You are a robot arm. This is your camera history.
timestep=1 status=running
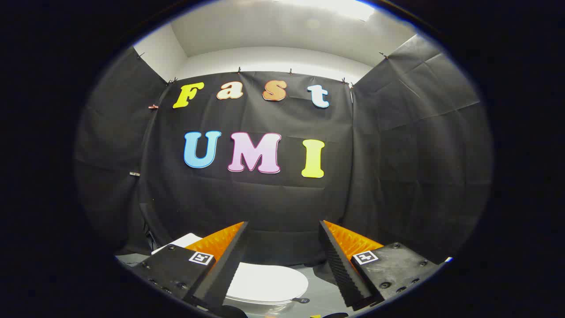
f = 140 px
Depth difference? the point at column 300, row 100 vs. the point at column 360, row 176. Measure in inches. 7.2 inches
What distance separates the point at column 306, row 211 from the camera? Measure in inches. 39.0 inches
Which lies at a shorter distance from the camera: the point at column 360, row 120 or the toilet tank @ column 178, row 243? the toilet tank @ column 178, row 243
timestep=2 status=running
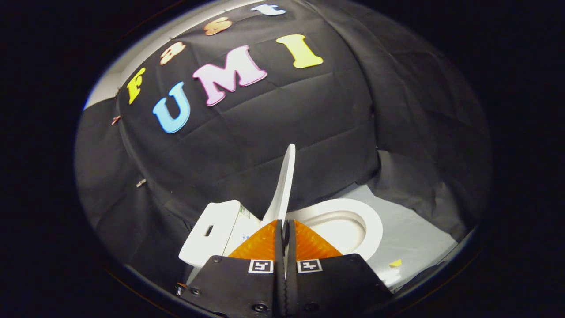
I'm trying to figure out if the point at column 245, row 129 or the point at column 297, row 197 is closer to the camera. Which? the point at column 245, row 129
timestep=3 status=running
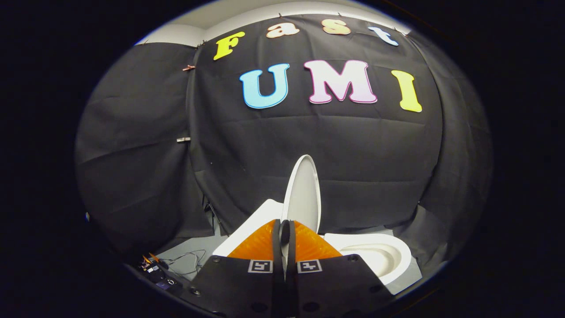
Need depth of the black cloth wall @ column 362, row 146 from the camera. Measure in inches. 27.3 inches
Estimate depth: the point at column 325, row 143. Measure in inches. 29.4 inches
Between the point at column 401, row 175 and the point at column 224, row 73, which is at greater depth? the point at column 224, row 73
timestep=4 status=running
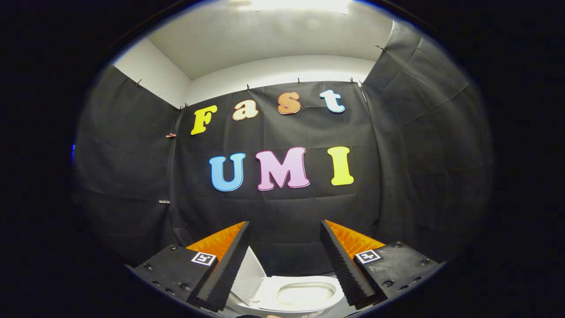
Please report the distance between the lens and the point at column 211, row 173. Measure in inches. 42.4 inches
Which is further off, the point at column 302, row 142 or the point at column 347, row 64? the point at column 347, row 64
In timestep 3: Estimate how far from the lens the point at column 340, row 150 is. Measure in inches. 29.0 inches
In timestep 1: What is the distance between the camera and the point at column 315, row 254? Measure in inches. 39.2 inches
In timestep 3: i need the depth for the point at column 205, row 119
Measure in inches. 35.9 inches
